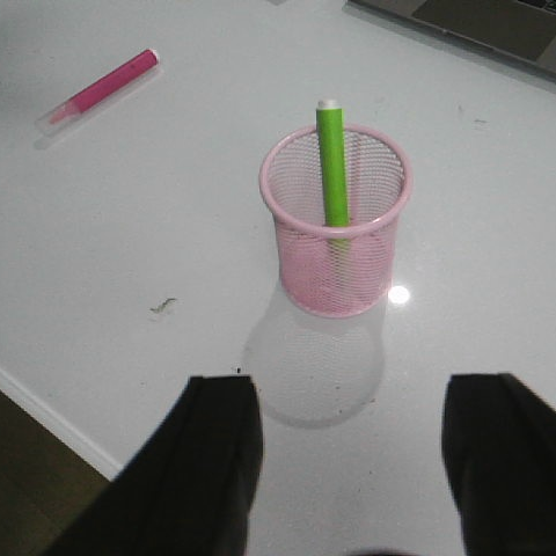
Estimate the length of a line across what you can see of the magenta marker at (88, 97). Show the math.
Physical size ≈ 12.7 cm
Opposite edges: (41, 130), (155, 53)
Size in the image = √((155 - 41)² + (130 - 53)²) = 138 px
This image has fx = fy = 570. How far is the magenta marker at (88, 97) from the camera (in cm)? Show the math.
Depth = focal length · physical size / size in the image = 570 · 12.7 / 138 = 52.5 cm
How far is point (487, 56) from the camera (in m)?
0.56
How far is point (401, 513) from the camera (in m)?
0.32
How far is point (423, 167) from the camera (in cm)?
47.7
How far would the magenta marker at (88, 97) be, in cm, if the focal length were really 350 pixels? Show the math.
Depth = focal length · physical size / size in the image = 350 · 12.7 / 138 = 32.2 cm
